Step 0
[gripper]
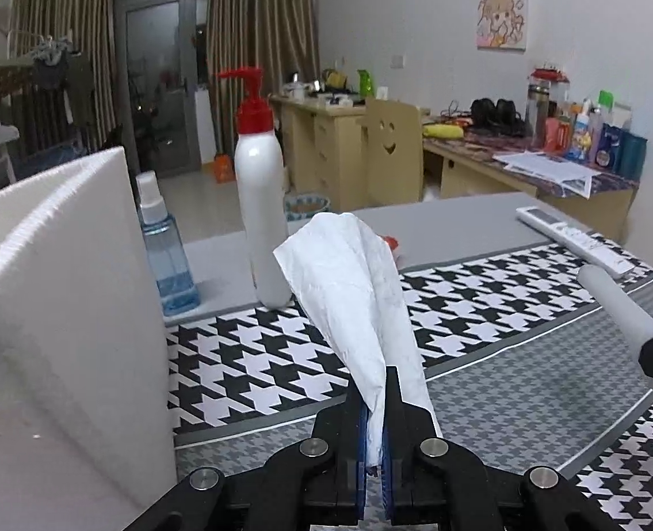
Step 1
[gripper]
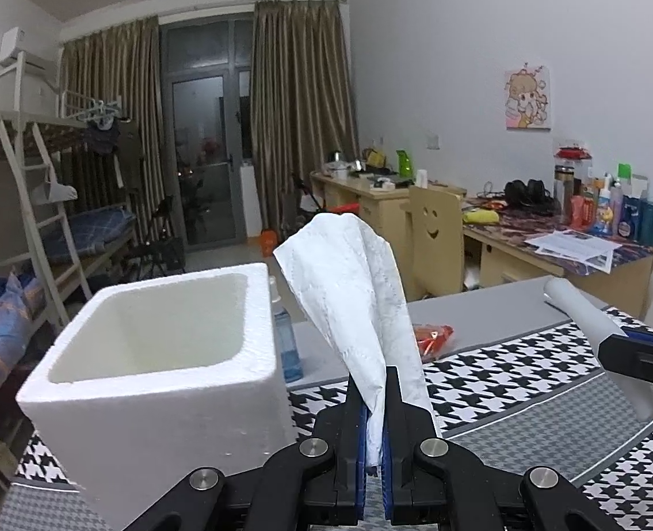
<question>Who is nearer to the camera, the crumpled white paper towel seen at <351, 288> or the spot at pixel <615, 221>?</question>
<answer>the crumpled white paper towel seen at <351, 288></answer>
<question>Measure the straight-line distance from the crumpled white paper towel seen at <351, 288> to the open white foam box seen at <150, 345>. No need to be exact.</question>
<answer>approximately 27 cm</answer>
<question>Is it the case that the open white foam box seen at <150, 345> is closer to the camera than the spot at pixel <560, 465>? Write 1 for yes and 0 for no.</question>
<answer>0</answer>
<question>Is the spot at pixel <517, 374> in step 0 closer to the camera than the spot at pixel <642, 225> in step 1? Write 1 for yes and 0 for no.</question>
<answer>1</answer>
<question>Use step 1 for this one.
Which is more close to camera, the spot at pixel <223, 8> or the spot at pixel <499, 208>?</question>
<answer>the spot at pixel <499, 208></answer>
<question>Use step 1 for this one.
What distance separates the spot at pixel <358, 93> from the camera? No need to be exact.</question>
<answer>approximately 346 cm</answer>
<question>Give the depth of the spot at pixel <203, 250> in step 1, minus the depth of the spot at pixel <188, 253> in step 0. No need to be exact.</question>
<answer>349 cm</answer>
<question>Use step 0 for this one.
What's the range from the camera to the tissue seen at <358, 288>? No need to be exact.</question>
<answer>approximately 12 cm</answer>
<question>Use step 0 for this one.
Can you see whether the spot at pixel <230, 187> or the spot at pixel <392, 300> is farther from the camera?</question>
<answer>the spot at pixel <230, 187></answer>
